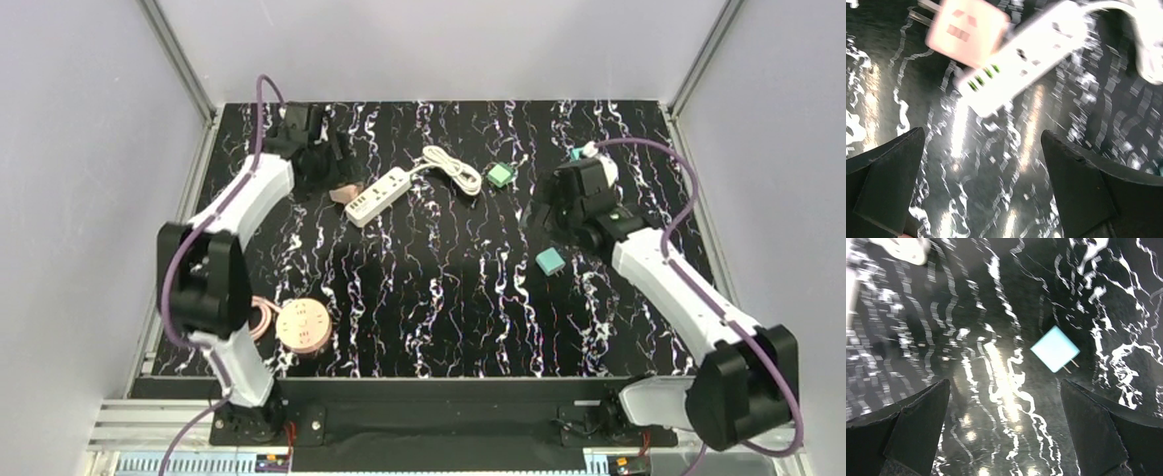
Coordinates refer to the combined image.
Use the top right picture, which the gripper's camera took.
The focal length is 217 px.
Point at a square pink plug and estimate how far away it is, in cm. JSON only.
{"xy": [966, 25], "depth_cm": 18.6}
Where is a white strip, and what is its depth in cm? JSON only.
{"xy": [1030, 54], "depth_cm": 23.7}
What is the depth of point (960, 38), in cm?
18.8
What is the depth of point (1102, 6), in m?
0.261
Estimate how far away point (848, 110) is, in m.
0.232
